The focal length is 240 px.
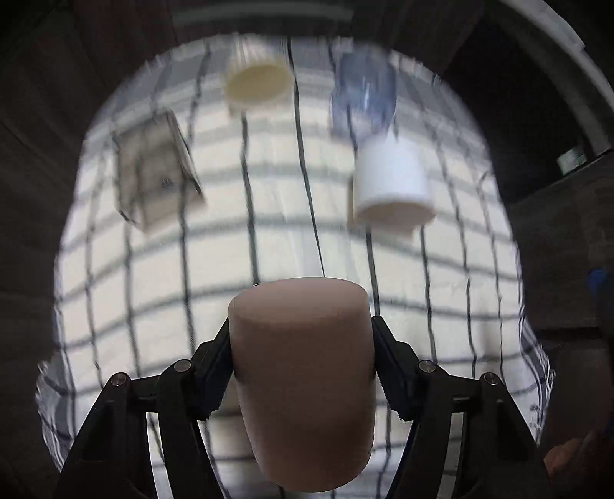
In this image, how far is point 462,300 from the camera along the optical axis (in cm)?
21.6

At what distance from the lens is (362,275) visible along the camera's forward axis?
0.21 m

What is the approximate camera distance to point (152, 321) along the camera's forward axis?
0.18m

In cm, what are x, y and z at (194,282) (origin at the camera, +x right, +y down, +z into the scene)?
(-9.6, 1.9, 19.1)

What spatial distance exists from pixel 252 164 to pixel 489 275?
30.5 centimetres

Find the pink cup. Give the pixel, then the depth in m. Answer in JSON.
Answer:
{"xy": [303, 384], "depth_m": 0.076}

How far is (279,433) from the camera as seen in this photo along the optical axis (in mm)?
78

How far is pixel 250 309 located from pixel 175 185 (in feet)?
0.61

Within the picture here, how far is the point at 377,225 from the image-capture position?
0.717ft

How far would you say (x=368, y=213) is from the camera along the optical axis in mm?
196

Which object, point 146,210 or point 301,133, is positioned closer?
point 146,210

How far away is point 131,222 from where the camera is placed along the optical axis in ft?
0.63

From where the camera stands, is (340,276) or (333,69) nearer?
(340,276)

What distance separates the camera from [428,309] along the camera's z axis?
21.0 centimetres

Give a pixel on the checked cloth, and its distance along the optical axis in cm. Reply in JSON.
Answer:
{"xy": [269, 246], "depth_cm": 20.5}

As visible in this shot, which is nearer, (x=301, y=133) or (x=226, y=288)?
(x=226, y=288)

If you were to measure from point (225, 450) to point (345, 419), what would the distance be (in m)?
0.17

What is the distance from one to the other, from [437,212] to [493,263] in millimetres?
109

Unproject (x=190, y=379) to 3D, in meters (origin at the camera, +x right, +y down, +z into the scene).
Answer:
(-0.040, 0.042, 0.068)
